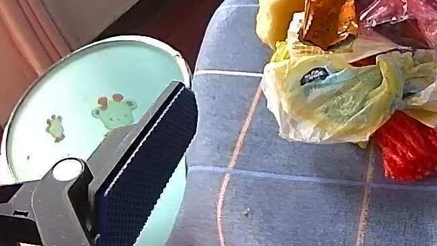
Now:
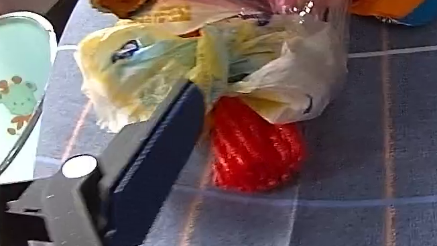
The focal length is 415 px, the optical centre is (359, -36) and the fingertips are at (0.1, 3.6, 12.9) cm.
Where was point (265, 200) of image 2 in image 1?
[420, 187]
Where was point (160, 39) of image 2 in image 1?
[340, 66]
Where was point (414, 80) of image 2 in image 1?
out of view
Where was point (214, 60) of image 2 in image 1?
[395, 82]
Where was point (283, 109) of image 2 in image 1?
out of view
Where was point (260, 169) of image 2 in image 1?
[420, 163]
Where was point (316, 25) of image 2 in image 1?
out of view
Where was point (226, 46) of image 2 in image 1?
[400, 72]
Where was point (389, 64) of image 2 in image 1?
out of view
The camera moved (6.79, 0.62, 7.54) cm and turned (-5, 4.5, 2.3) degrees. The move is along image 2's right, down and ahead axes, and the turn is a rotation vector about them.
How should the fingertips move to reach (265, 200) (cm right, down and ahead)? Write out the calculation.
Same point in image 1: (420, 187)
Lens distortion: too large to triangulate
Estimated depth ≈ 16.4 cm
Right of the camera ≈ -4.3 cm
Down from the camera ≈ 10.8 cm
Offset = (right, down, depth) - fingertips = (-4.3, 10.8, 16.4) - (0.1, 3.6, 12.9) = (-4.4, 7.2, 3.5) cm
Between the fingers? no
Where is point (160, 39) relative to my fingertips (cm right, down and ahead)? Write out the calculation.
Same point in image 1: (340, 66)
Lens distortion: too large to triangulate
Estimated depth ≈ 18.6 cm
Right of the camera ≈ -9.8 cm
Down from the camera ≈ 3.7 cm
Offset = (right, down, depth) - fingertips = (-9.8, 3.7, 18.6) - (0.1, 3.6, 12.9) = (-9.9, 0.1, 5.7) cm
Between the fingers? no
